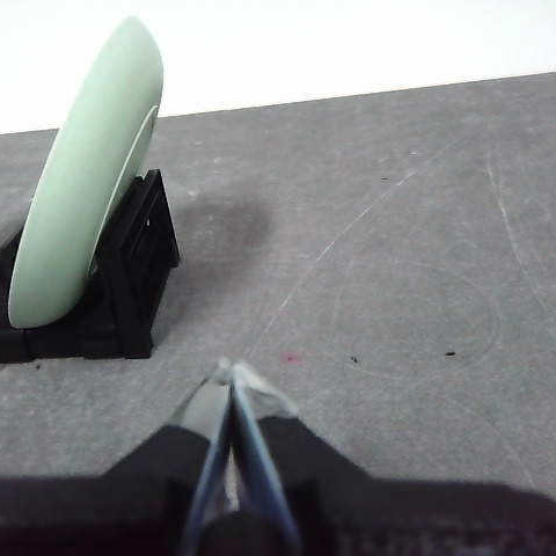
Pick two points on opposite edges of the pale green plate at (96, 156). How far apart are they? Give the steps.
Real span ~ 17.9 cm
Edge pixels: (19, 327), (150, 36)
Apparent span = sqrt((150 - 19)**2 + (327 - 36)**2) = 319 px
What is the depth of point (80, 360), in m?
0.33
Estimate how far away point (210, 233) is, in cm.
45.0
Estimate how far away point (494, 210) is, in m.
0.42
